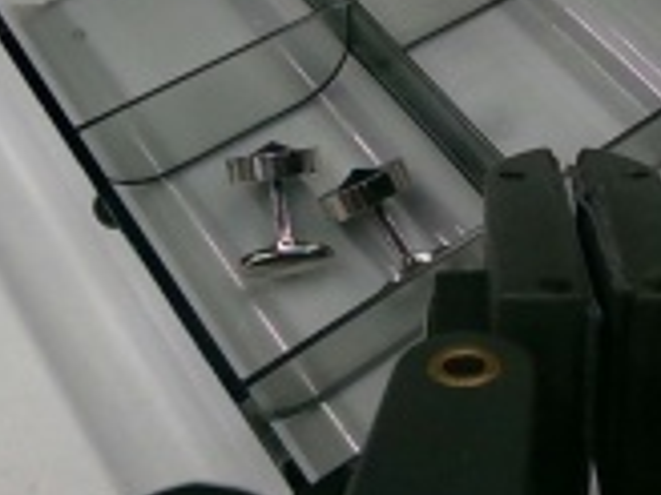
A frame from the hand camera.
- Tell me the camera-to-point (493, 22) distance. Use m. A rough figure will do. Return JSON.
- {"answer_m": 0.20}
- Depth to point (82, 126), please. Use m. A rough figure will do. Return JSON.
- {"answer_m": 0.16}
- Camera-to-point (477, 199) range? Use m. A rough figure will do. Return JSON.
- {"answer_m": 0.18}
